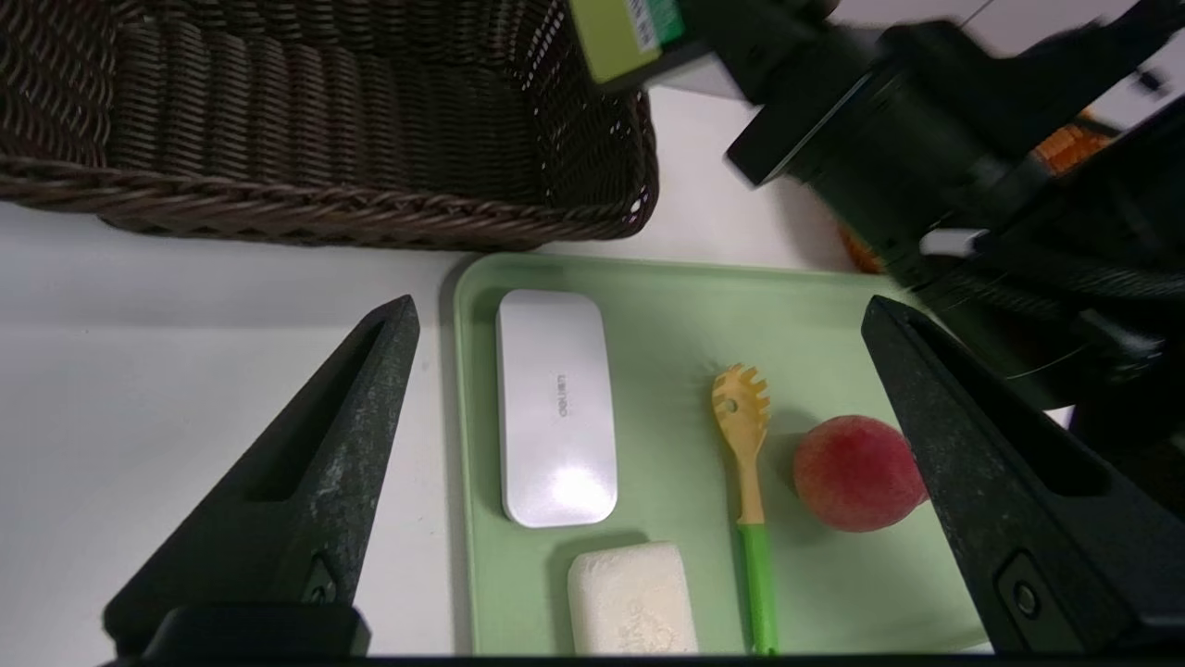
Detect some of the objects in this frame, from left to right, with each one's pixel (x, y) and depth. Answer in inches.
brown wicker basket: [476, 124], 15.8 in
white rectangular case: [558, 444], 12.4 in
white sponge: [629, 600], 11.9 in
green tray: [671, 329], 15.9 in
wooden spoon green handle: [754, 536], 14.0 in
red peach: [854, 473], 13.6 in

